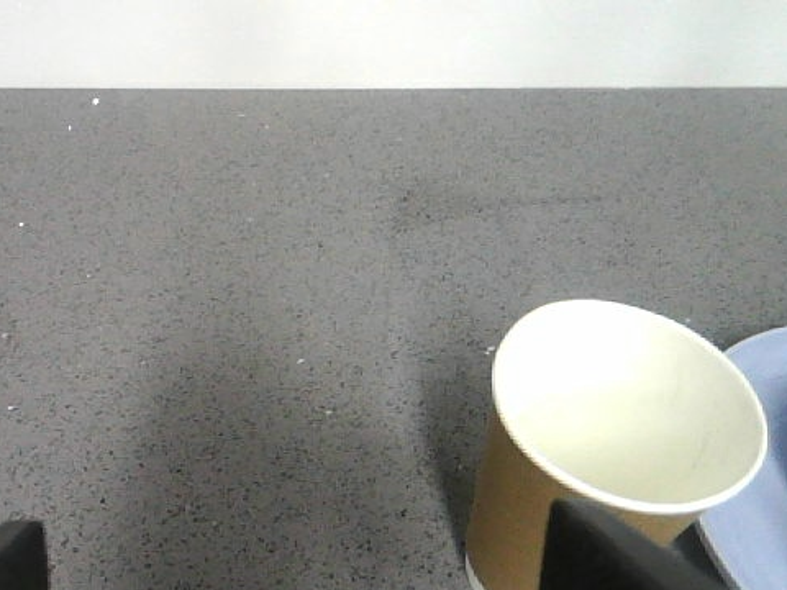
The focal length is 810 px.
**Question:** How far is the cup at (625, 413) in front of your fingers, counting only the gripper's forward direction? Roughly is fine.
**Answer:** Looking down the gripper's axis, the fingertips are behind the cup at (625, 413) by 18 centimetres.

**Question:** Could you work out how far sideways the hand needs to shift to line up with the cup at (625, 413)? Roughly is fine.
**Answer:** The sideways correction needed to align the end effector with the cup at (625, 413) is 13 centimetres to the right.

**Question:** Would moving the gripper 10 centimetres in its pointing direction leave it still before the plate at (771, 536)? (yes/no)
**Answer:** Yes.

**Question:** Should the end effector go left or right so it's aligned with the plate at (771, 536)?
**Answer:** To reach the plate at (771, 536), the hand has to go right.

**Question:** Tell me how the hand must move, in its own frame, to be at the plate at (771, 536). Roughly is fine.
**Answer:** The TCP reaches the plate at (771, 536) after a tool-frame translation of 22 centimetres to the right, 14 centimetres down and 21 centimetres forward.

